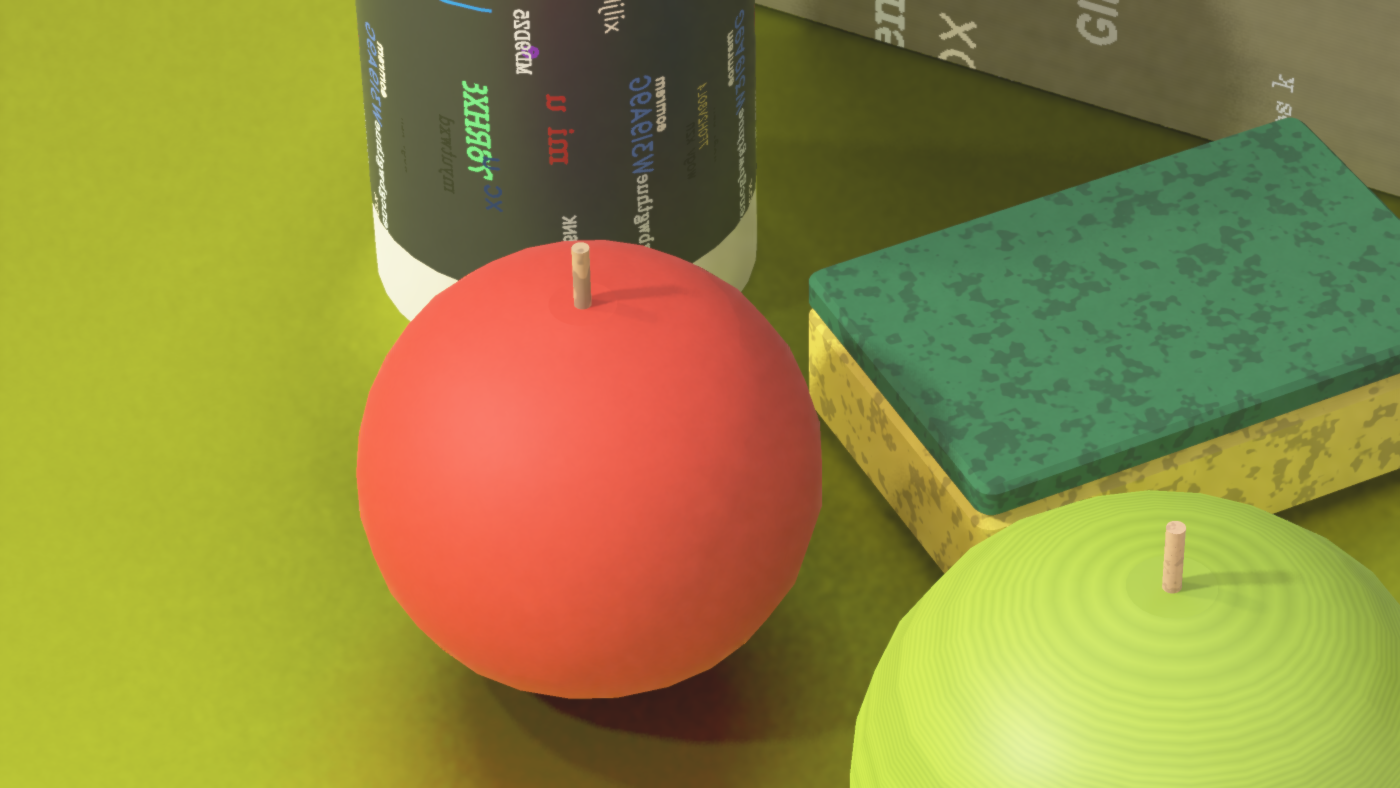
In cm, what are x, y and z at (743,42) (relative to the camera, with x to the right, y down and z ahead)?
(0.7, -5.5, 71.1)

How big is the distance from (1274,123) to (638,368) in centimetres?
14.5

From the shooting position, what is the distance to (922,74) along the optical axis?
78.6 centimetres

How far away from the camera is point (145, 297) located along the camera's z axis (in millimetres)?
743

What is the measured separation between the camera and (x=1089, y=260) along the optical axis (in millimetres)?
703

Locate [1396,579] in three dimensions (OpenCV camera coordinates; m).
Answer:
(0.106, 0.028, 0.687)

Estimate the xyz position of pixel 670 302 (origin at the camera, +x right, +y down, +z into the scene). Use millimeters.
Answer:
(-4, -13, 643)

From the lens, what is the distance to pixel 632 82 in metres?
0.693

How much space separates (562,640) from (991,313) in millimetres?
97

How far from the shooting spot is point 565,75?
0.689m

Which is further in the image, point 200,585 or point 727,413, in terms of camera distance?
point 200,585

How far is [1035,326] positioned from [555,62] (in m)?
0.084

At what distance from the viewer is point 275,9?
804 mm

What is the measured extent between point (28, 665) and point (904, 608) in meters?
0.132

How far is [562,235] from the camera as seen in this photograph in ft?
2.327

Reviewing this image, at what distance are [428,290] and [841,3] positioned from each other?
10.7cm

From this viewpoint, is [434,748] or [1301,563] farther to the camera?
[434,748]

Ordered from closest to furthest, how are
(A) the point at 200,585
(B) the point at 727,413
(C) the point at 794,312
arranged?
(B) the point at 727,413
(A) the point at 200,585
(C) the point at 794,312

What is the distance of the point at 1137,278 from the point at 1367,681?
13.9 centimetres

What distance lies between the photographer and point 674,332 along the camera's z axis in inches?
25.15

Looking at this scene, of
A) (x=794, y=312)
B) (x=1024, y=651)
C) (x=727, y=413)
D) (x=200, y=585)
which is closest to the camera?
(x=1024, y=651)

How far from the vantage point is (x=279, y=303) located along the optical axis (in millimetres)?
741

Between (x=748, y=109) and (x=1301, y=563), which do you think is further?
(x=748, y=109)
